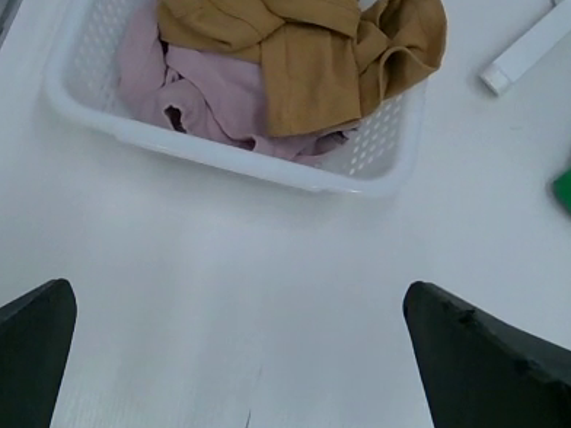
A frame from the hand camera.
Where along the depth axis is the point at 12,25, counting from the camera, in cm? 50.3
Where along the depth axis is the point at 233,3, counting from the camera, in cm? 44.6
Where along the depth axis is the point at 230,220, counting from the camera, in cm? 47.5
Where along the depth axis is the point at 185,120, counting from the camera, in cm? 43.2
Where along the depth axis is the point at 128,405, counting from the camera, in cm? 40.8
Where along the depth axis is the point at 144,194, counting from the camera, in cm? 46.9
